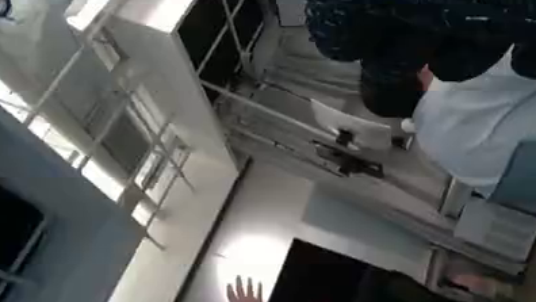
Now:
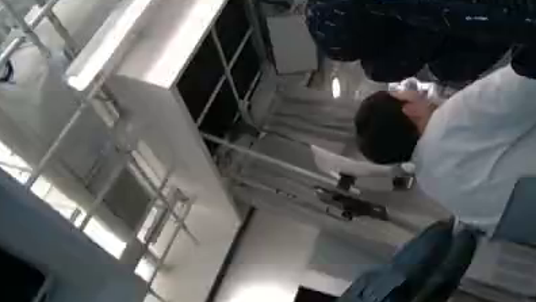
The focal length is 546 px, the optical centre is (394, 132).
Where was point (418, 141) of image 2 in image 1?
[421, 98]
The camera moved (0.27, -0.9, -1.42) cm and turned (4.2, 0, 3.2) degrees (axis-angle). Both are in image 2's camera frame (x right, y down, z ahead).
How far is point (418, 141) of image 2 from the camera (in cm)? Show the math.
In image 1: (421, 98)
Lens distortion: small
Corrected for the turn = (421, 98) rotated by (-4.2, 0, -3.2) degrees = (420, 137)
Shift in y = 137 − 141 = -4 px, too small to triangulate
Depth by eye ≈ 131.0 cm
